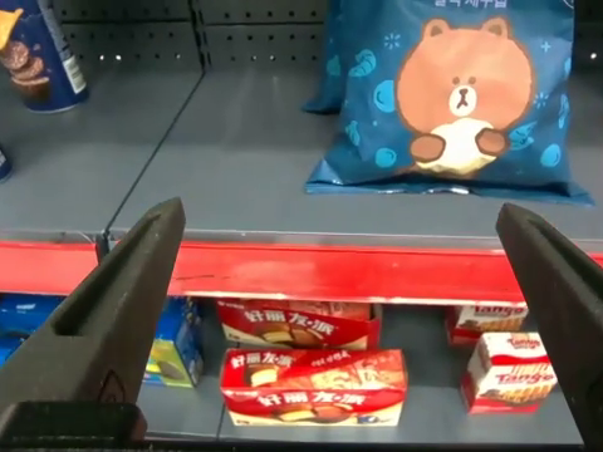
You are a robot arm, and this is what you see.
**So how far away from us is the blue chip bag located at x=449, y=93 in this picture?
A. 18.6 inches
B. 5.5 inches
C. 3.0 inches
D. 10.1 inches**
D. 10.1 inches

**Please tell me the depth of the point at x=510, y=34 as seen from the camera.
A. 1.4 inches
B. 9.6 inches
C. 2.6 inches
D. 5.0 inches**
B. 9.6 inches

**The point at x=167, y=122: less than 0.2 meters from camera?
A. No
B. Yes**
A. No

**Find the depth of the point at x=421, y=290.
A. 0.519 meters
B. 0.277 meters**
B. 0.277 meters

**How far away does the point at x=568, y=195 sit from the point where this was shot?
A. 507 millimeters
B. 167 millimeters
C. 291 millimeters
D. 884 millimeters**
C. 291 millimeters

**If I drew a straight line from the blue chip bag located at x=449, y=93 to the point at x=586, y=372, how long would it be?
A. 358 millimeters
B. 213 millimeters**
B. 213 millimeters

